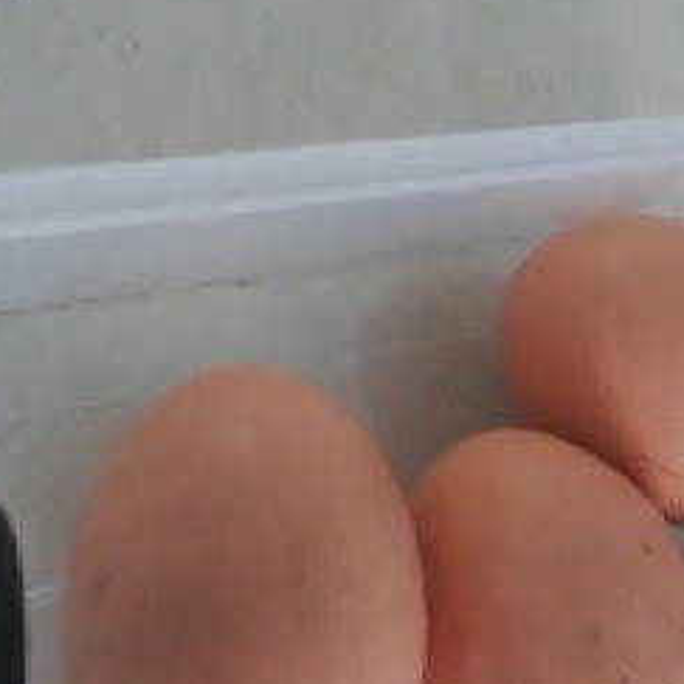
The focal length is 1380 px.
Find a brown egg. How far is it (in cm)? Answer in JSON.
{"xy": [243, 589], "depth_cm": 14.5}
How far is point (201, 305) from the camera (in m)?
0.202
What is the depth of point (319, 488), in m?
0.153
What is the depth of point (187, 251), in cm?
20.3
